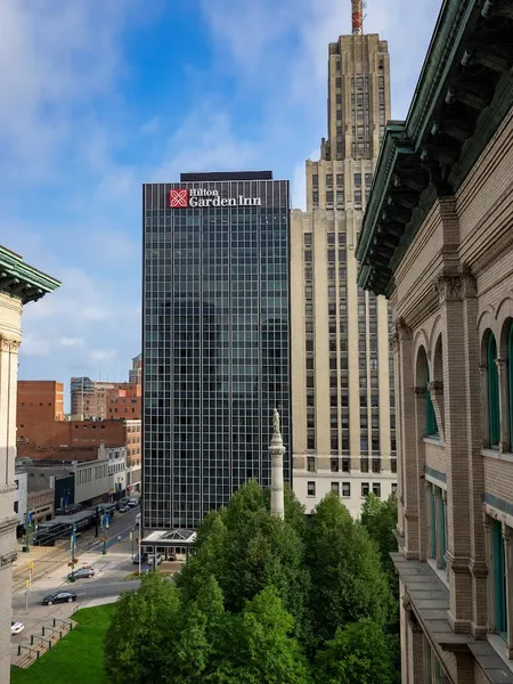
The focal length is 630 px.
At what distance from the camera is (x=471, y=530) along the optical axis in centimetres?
1188

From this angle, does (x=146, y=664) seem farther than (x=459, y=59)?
Yes

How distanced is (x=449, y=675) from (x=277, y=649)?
15073 millimetres

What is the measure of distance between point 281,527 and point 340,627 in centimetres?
887

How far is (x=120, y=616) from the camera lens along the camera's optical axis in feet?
97.5

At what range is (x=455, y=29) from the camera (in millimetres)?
8961

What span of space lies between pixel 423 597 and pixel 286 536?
2612 centimetres

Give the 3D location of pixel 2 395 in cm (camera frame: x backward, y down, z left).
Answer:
(-2355, 198, 950)

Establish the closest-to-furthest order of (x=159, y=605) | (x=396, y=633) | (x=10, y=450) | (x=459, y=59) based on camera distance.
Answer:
(x=459, y=59) → (x=10, y=450) → (x=159, y=605) → (x=396, y=633)

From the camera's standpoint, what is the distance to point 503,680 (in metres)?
10.0

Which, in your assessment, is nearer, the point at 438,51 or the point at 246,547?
the point at 438,51

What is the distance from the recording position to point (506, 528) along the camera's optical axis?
417 inches

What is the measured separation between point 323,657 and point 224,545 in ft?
48.3

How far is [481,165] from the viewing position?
1065 cm

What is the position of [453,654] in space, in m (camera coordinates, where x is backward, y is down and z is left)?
(-12.28, 6.11, -3.84)

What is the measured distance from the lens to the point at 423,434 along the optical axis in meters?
17.8

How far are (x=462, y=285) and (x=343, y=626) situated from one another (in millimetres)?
28042

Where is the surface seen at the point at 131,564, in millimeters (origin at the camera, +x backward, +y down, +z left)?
(-76250, 27021, 15135)

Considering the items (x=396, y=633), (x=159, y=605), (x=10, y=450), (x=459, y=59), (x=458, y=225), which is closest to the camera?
(x=459, y=59)

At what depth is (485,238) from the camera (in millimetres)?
10641

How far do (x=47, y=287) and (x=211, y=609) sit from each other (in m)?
16.1

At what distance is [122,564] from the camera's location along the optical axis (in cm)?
7625

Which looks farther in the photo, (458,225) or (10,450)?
(10,450)
